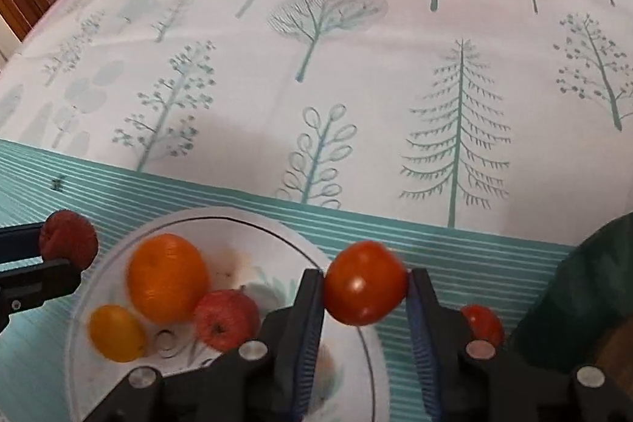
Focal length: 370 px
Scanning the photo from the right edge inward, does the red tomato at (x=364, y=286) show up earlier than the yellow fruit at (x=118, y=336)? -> yes
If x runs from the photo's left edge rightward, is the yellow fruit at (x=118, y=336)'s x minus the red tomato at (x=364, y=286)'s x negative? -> yes
